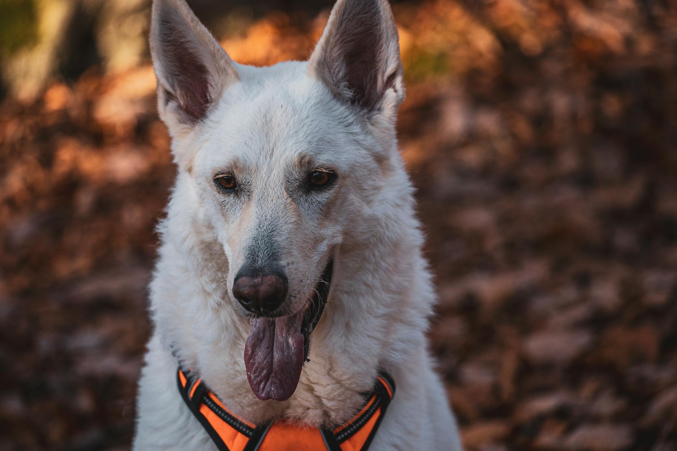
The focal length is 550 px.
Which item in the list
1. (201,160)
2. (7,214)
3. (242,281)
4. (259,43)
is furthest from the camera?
(259,43)

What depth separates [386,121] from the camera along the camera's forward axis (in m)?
2.72

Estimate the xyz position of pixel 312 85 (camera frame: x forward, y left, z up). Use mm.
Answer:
(2682, 127, 685)

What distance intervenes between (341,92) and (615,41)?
21.7 ft

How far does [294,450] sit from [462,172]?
5597 mm

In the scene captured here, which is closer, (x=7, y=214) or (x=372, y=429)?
(x=372, y=429)

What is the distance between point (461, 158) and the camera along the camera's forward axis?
754 centimetres

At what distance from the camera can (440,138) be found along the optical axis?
777 cm

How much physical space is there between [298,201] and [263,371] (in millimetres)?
757

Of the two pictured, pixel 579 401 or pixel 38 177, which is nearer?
pixel 579 401

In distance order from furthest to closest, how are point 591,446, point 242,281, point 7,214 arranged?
point 7,214
point 591,446
point 242,281

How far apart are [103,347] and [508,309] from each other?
3926 millimetres

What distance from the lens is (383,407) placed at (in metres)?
2.54

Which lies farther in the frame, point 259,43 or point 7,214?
point 259,43

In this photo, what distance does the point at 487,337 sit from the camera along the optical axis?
16.5ft

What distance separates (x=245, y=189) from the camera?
247 cm

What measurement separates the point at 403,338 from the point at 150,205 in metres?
5.54

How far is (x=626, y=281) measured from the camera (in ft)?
17.5

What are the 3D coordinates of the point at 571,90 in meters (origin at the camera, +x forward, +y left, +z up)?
(7.43, -3.15, 1.83)

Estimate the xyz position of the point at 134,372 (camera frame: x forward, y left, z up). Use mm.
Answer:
(4859, 1810, -1309)

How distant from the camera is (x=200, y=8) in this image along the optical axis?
945 centimetres

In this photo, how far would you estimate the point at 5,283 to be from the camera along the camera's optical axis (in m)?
6.31

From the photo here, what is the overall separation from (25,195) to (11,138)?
3.90 ft
